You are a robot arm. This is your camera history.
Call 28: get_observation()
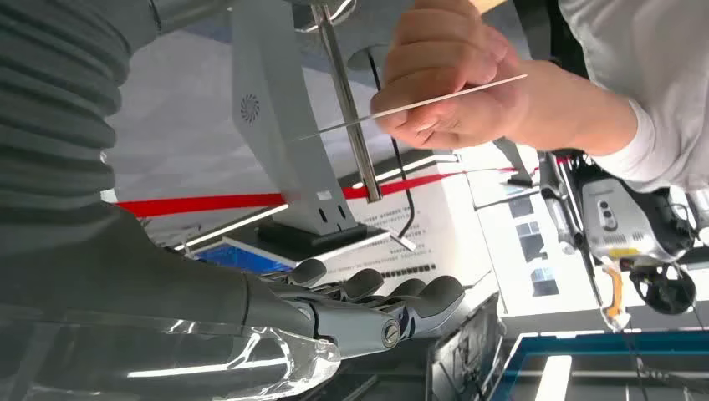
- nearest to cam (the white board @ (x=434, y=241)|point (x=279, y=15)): point (x=279, y=15)
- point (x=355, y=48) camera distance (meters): 2.15
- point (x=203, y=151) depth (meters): 3.25
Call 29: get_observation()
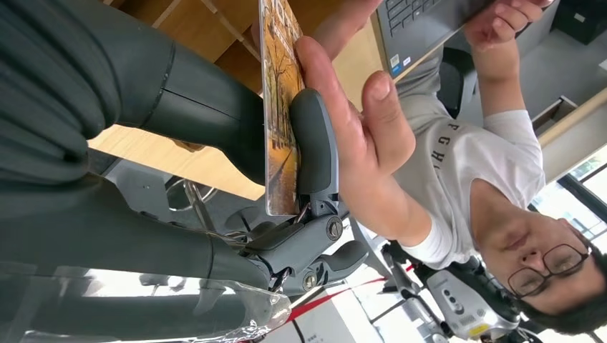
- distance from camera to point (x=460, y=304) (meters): 1.65
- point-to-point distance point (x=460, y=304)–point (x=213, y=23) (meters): 1.86
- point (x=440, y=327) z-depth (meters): 1.83
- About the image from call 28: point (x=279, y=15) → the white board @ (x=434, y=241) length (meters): 4.77
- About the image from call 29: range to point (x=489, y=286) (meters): 1.61
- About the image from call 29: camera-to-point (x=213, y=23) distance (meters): 0.26
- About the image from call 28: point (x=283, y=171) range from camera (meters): 1.18
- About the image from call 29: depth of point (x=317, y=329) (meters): 5.18
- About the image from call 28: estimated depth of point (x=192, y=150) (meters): 3.15
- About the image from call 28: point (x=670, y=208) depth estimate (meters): 1.50
